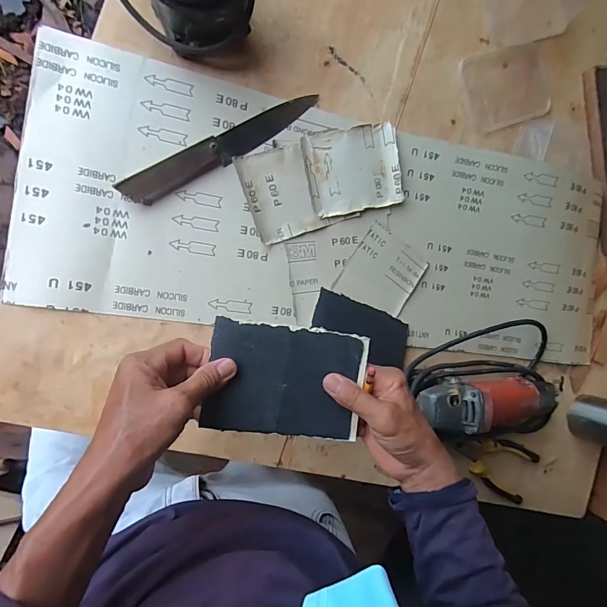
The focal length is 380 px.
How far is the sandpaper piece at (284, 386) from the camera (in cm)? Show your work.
Edges: (209, 359), (364, 378)
True size: about 15.3 cm
Size in pixels = sqrt((364 - 209)^2 + (378 - 359)^2) = 156 px
Distance = focal length * true size / size in pixels = 380 * 15.3 / 156 = 37.3 cm
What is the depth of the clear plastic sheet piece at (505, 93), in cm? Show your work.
Edges: (467, 99), (544, 79)
True size: about 13.0 cm
Size in pixels = sqrt((544 - 467)^2 + (99 - 79)^2) = 80 px
Distance = focal length * true size / size in pixels = 380 * 13.0 / 80 = 61.8 cm
